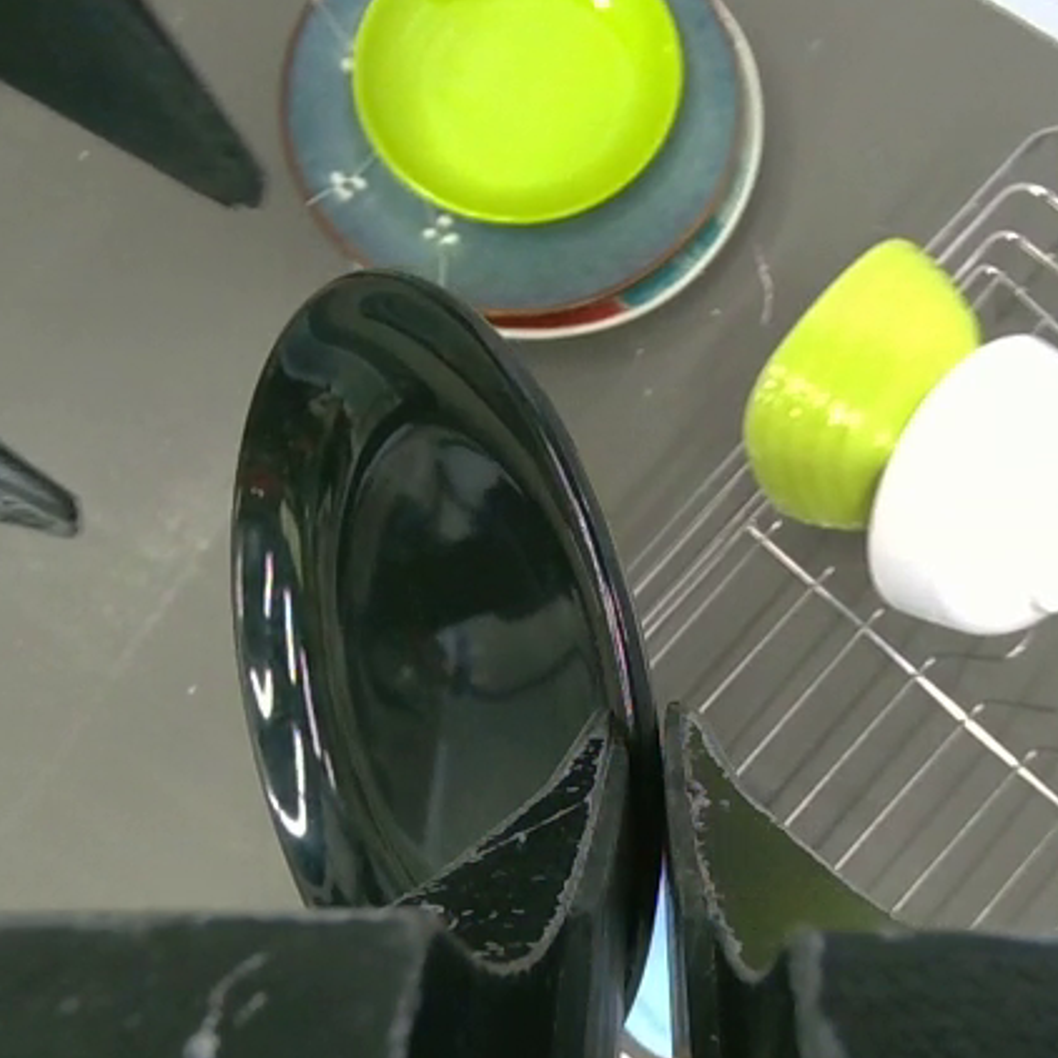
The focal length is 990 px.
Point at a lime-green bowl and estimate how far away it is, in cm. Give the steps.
Location: (515, 101)
Endpoints: (357, 105), (678, 105)
Span in the image = 678 − 357 = 321 px
Physical span ≈ 14.8 cm
Distance = focal length × physical span ÷ span in the image = 990 × 14.8 ÷ 321 = 45.6 cm
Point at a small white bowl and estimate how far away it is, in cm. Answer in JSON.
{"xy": [1006, 520], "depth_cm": 32.0}
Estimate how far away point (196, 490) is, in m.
0.458
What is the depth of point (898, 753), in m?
0.452
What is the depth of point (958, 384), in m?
0.325
